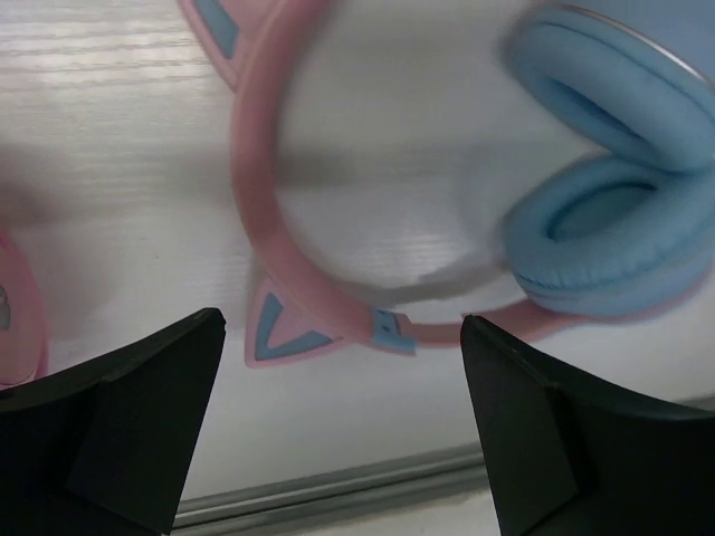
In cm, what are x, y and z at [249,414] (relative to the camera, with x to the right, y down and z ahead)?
(-6.0, 8.0, 24.4)

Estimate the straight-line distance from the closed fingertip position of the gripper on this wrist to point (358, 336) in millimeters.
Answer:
53

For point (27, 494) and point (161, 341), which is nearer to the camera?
point (27, 494)

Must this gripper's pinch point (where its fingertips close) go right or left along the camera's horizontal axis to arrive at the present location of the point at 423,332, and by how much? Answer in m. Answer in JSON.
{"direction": "right", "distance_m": 0.039}

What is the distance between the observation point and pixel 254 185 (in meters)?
0.171

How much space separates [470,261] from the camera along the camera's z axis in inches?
9.19

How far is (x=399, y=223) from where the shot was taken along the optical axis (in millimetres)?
215

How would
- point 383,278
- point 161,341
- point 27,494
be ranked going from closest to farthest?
point 27,494
point 161,341
point 383,278

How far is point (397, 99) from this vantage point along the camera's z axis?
190 mm

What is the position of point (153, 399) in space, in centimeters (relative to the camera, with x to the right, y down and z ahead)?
(-4.8, 3.0, 10.2)

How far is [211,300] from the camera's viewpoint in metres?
0.211

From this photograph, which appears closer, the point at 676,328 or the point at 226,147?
the point at 226,147

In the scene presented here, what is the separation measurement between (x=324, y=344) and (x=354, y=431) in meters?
0.089

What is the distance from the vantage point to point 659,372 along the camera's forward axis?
1.004 ft

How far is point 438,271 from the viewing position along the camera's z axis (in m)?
0.231

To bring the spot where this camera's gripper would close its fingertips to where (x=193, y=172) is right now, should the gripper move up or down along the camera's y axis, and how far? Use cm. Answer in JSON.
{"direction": "up", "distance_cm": 5.9}

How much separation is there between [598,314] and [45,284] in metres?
0.236

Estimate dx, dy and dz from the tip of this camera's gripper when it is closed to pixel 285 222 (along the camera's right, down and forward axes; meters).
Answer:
(-0.027, -0.039, 0.053)

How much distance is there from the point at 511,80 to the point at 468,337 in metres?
0.127

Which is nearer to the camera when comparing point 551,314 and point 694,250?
point 694,250

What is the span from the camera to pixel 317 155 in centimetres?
19.3

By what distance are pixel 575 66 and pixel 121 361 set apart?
168 millimetres

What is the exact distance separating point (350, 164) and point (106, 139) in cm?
10.0

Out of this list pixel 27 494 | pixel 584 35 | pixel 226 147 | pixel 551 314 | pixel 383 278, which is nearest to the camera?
pixel 27 494

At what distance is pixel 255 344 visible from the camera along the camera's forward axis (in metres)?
0.201

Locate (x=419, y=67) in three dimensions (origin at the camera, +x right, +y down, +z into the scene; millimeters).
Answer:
(27, -87, 187)

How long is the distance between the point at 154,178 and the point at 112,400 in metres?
0.122
